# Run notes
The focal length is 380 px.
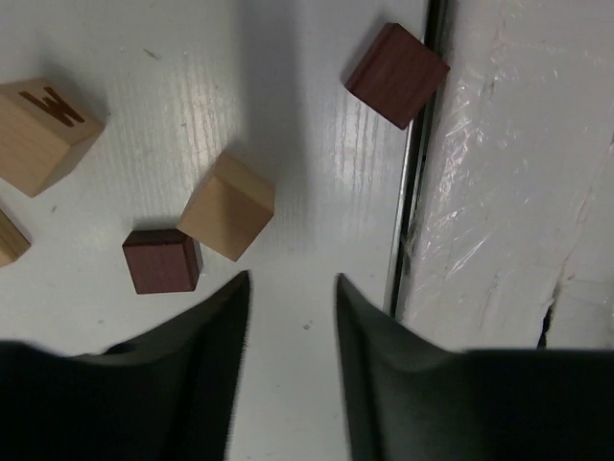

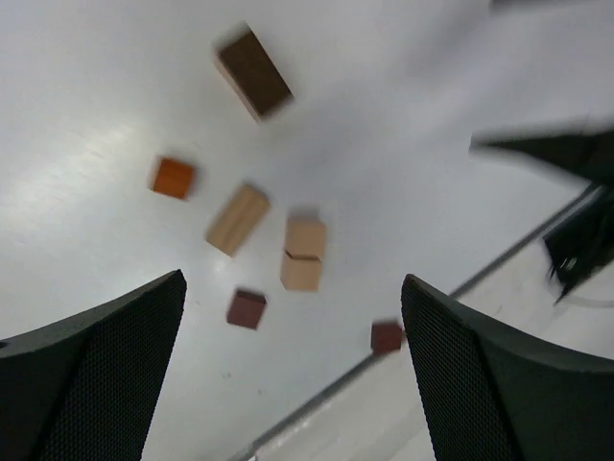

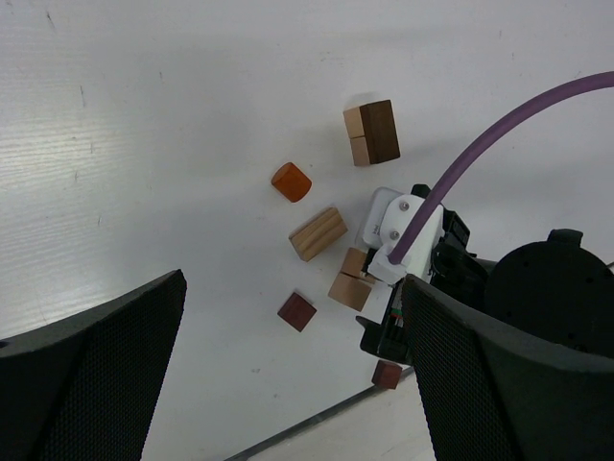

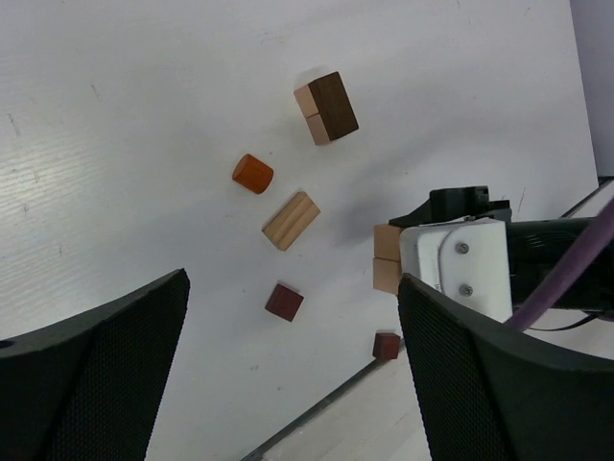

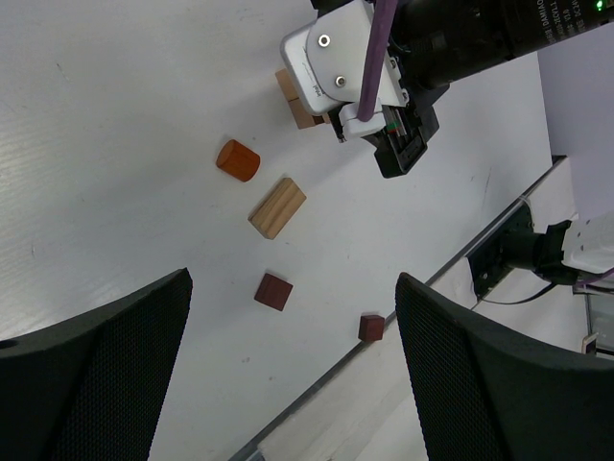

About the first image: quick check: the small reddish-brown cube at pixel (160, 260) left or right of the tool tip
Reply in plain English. That's left.
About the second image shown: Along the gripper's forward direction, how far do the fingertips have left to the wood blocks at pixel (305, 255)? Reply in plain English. Looks like 12.5 centimeters.
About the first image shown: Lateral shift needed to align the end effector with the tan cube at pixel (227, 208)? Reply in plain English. Probably 2.6 centimeters left.
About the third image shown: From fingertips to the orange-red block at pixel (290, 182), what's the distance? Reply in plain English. The gap is 22.4 centimeters.
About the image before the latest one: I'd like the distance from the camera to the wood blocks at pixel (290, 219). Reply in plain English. 38.7 centimeters, roughly.
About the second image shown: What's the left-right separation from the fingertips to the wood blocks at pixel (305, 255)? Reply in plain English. Just about 0.4 centimeters right.
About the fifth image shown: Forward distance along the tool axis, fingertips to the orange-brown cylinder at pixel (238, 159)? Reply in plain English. 18.1 centimeters forward.
